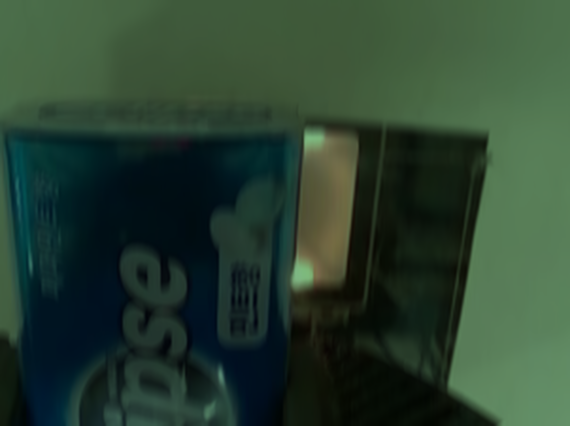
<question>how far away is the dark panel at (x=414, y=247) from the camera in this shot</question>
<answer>5.0 inches.</answer>
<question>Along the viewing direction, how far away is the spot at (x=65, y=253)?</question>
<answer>3.7 inches.</answer>
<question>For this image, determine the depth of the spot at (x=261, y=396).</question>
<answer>4.1 inches.</answer>
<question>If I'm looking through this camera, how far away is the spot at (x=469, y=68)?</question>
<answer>4.8 inches.</answer>
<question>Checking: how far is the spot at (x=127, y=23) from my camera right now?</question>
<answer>4.6 inches.</answer>
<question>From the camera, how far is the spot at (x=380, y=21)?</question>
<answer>4.7 inches.</answer>
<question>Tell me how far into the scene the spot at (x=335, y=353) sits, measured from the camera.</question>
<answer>4.6 inches.</answer>
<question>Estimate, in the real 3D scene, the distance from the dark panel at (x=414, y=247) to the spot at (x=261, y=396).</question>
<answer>1.6 inches.</answer>
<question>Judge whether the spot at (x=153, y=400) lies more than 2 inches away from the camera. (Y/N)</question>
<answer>Y.</answer>
